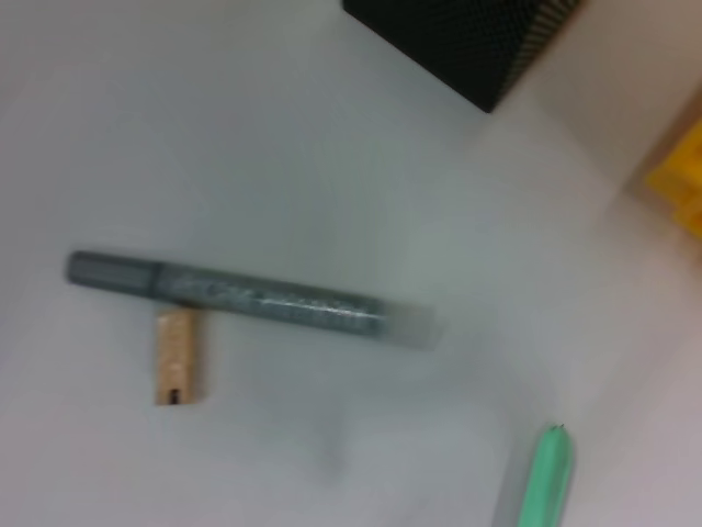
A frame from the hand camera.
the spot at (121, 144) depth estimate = 25 centimeters
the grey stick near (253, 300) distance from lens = 23 centimeters
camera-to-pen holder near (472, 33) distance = 21 centimeters
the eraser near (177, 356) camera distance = 22 centimeters
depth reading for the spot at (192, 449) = 24 centimeters
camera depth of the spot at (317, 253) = 24 centimeters
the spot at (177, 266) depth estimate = 24 centimeters
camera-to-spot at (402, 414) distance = 23 centimeters
